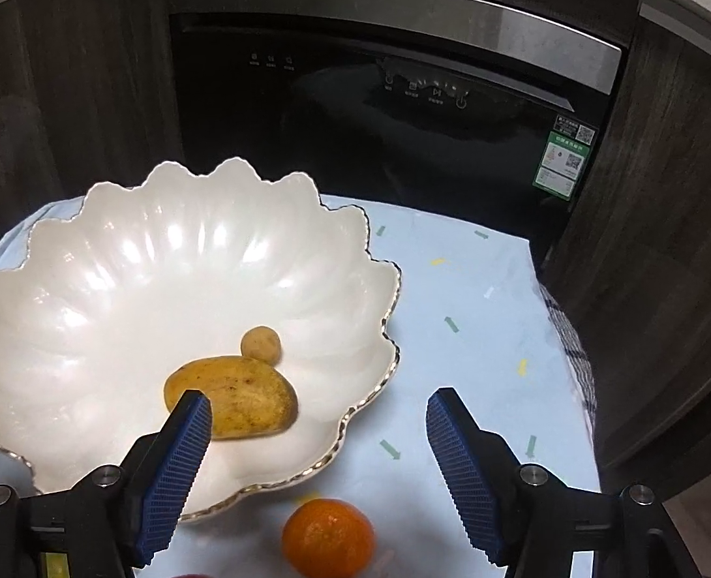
### Which one is farther, camera-wise: the yellow mango near (231, 396) or the small tan round fruit near (261, 344)? Answer in a sentence.
From the camera's viewpoint, the farther of the yellow mango near (231, 396) and the small tan round fruit near (261, 344) is the small tan round fruit.

### Check whether the distance from the camera to the white scalloped bowl near (104, 296) exceeds 10 centimeters. (Y/N)
Y

### what is distance between the small tan round fruit near (261, 344) and the yellow mango near (231, 396)
Give it in cm. Answer in a sentence.
Between the small tan round fruit near (261, 344) and the yellow mango near (231, 396), the distance is 4.6 centimeters.

### I want to know how far the surface at (501, 249) is from the camera. Give it in cm. Answer in a sentence.
The scene depth at the surface at (501, 249) is 35.5 centimeters.

### depth of the surface at (563, 180)
Give it in cm. Answer in a sentence.
Relative to the camera, the surface at (563, 180) sits at a depth of 36.9 centimeters.

